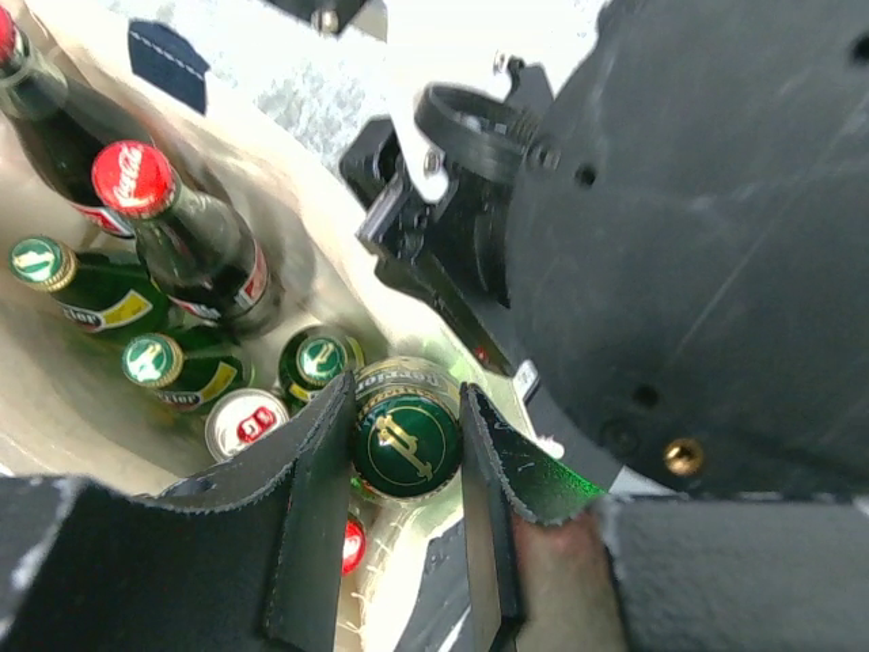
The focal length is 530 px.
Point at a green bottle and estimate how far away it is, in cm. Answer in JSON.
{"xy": [194, 366], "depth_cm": 33.0}
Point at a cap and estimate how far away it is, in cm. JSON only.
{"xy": [133, 177], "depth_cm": 19.3}
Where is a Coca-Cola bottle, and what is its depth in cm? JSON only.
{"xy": [64, 122], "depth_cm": 24.2}
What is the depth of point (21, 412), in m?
0.253
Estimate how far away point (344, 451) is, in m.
0.092
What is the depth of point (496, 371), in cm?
19.9
